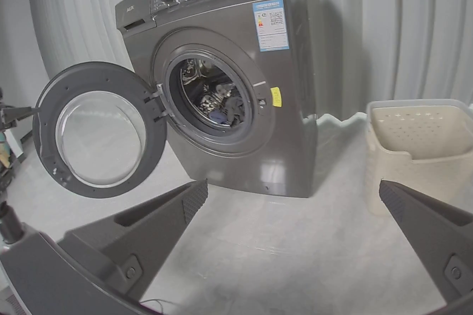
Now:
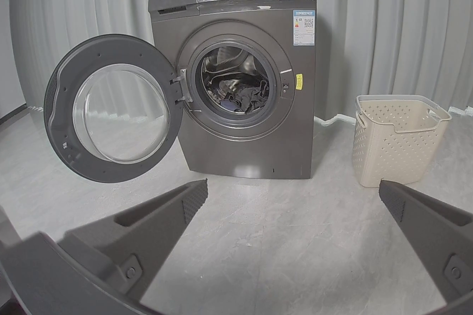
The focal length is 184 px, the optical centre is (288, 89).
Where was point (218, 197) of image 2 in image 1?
[212, 210]
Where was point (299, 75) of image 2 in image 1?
[274, 89]
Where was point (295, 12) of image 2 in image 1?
[256, 6]
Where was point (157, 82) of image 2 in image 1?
[130, 102]
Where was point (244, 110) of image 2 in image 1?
[230, 124]
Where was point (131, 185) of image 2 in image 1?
[139, 190]
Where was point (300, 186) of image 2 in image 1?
[297, 205]
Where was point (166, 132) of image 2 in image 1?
[148, 150]
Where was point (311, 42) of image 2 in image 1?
[284, 44]
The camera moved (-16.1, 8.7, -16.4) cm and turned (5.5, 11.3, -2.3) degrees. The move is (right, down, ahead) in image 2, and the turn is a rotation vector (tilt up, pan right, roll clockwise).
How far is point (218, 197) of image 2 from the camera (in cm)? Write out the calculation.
In image 1: (212, 210)
Lens distortion: too large to triangulate
Depth: about 69.9 cm
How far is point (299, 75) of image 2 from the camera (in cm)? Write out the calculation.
In image 1: (274, 89)
Lens distortion: small
Without the rotation = (274, 89) rotated by (-5.5, -11.3, 2.3) degrees = (236, 106)
Parallax in x = 236 - 299 = -63 px
Pixels from centre = 236 - 288 = -52 px
Depth = (focal length * move right - pixels from centre * move ahead) / parallax = (184 * (-16.1) - (-52) * (-16.4)) / (-63) = (-2962.4 - 852.8) / (-63) = -3815.2 / (-63) = 60.6 cm
